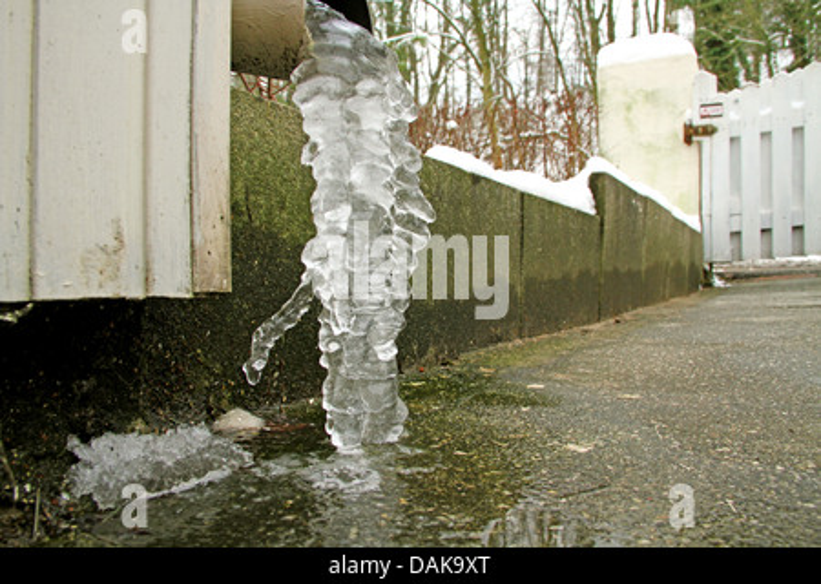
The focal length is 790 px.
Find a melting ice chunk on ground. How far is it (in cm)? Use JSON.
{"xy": [152, 462], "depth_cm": 92.9}
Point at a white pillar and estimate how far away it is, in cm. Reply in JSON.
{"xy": [650, 114], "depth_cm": 476.8}
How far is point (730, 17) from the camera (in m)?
7.00
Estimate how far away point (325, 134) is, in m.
1.09
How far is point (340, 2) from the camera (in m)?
1.11
